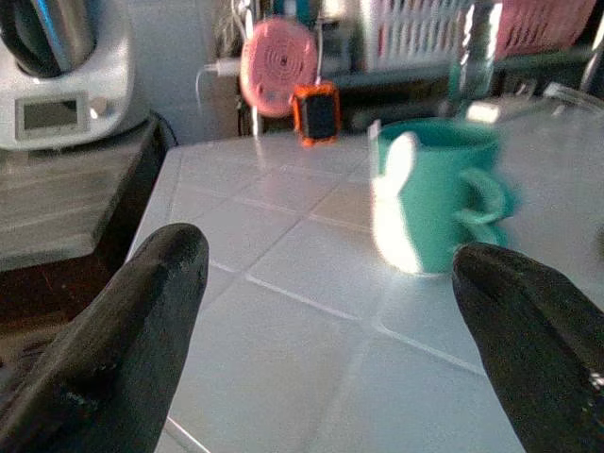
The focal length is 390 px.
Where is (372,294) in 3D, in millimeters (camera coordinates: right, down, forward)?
(46, 47, 253)

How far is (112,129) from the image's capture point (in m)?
0.687

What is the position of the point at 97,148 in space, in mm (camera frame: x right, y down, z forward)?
(-378, -140, 693)

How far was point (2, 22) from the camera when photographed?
22.90 inches

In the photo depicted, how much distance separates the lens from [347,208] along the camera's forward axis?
378 millimetres

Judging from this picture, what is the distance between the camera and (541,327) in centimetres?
6.8

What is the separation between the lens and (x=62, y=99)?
68.2cm

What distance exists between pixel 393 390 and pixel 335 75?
626mm

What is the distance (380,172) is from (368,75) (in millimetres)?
516

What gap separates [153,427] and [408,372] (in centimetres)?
15.3

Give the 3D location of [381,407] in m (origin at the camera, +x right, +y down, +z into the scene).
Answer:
(0.037, 0.086, 0.177)

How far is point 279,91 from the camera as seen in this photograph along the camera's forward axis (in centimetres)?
62.1

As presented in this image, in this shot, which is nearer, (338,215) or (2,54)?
(338,215)

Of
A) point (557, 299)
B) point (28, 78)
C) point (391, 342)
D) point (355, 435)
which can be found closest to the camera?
point (557, 299)

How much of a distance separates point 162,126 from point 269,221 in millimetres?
698

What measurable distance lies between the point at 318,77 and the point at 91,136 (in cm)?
41.5

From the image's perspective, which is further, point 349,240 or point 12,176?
point 12,176

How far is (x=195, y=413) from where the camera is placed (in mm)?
183

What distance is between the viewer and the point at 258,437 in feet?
0.555

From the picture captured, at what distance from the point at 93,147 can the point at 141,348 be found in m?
0.754

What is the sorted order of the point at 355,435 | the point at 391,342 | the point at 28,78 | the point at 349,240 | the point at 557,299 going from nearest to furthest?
the point at 557,299
the point at 355,435
the point at 391,342
the point at 349,240
the point at 28,78

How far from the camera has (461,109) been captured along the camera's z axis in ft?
2.248

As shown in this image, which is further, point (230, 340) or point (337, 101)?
point (337, 101)
